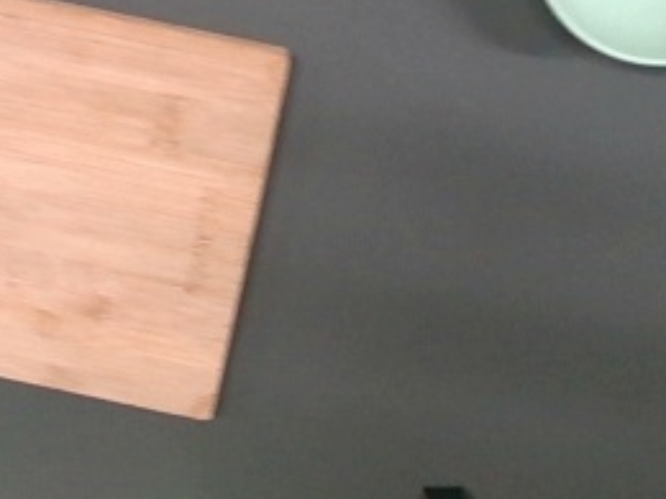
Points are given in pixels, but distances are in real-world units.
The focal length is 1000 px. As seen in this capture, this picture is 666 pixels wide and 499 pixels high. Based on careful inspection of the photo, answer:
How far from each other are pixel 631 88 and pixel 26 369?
1.283ft

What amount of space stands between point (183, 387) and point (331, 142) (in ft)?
0.591

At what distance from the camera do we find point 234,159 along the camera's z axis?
21.85 inches

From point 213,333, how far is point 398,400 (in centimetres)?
12.3

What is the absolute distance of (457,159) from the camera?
573 mm

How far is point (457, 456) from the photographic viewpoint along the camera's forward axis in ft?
2.135

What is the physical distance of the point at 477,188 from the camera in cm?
58.0

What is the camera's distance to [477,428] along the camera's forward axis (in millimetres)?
642

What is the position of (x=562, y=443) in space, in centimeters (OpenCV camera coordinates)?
(13.9, 11.9, 64.8)

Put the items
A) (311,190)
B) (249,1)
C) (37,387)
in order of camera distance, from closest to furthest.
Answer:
1. (249,1)
2. (311,190)
3. (37,387)

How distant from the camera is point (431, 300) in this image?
1.992 ft

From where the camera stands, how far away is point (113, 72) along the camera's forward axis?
0.533 meters

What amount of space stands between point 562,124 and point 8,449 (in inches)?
15.87

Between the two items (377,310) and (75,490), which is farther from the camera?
(75,490)

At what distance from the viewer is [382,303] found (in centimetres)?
60.7

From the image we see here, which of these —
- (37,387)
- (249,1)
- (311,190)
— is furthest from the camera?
(37,387)

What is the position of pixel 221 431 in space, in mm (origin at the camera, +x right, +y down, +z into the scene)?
(-72, 116, 641)

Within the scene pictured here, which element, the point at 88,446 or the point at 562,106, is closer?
the point at 562,106

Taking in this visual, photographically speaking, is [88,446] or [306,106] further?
[88,446]

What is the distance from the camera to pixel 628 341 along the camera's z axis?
24.42 inches

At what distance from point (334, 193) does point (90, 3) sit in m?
0.175

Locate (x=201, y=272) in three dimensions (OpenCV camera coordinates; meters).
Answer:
(-0.078, 0.013, 0.584)

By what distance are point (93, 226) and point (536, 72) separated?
0.864 feet
